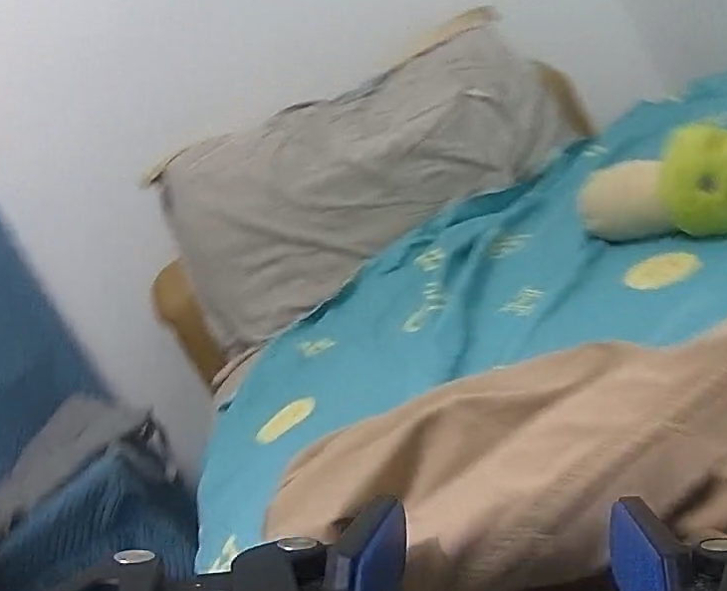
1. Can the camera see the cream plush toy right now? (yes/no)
Yes.
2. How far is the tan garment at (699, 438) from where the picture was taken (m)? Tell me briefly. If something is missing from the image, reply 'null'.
Close to 0.168 meters.
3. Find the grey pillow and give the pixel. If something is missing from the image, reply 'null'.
(360, 159)
